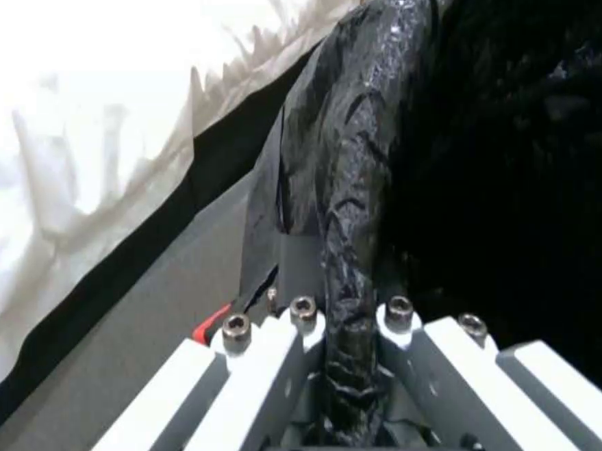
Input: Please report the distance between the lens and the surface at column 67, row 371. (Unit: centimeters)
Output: 46.8 centimeters.
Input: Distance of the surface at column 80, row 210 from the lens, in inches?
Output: 14.4 inches.
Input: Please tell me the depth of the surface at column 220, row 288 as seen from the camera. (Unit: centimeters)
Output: 69.4 centimeters.
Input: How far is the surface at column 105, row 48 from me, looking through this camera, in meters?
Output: 0.364 meters.
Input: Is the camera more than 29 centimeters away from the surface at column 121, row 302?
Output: Yes.
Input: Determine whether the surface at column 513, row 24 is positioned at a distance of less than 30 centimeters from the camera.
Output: Yes.
